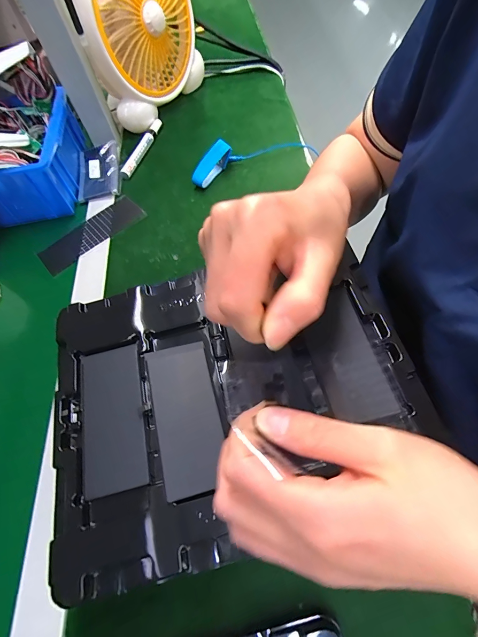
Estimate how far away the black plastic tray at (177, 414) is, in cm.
24.7
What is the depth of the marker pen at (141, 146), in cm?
51.1
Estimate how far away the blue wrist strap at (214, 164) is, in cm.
45.2
